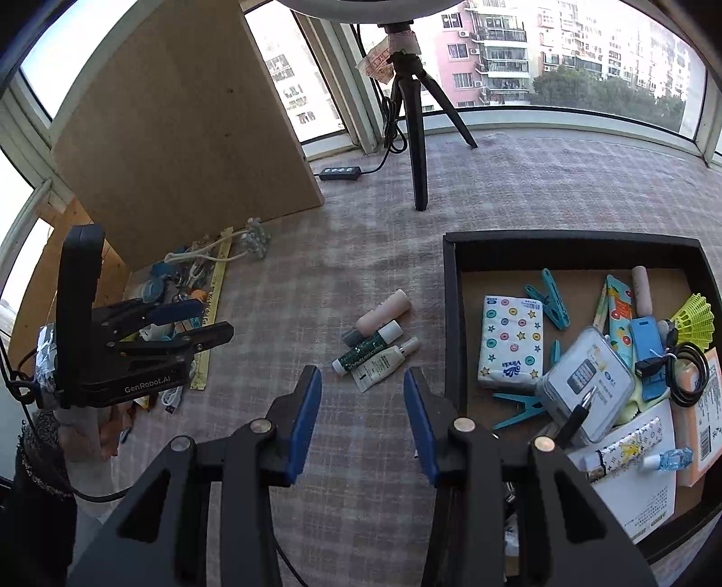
**Question:** distance camera pixel <170, 224>
Answer in a sentence.
**Answer:** I'd say 406mm.

**Question:** distance camera the black box at pixel <451, 316>
Answer in a sentence.
**Answer:** I'd say 200mm.

**Question:** distance camera pixel <296, 218>
Answer in a sentence.
**Answer:** I'd say 381mm.

**Question:** distance camera pixel <459, 216>
Answer in a sentence.
**Answer:** I'd say 296mm.

**Question:** distance camera pixel <557, 389>
Answer in a sentence.
**Answer:** I'd say 145mm.

**Question:** distance camera pixel <196, 220>
Answer in a sentence.
**Answer:** I'd say 399mm.

**Question:** What is the depth value of pixel <214, 339>? Answer in a sentence.
**Answer:** It's about 196mm away.

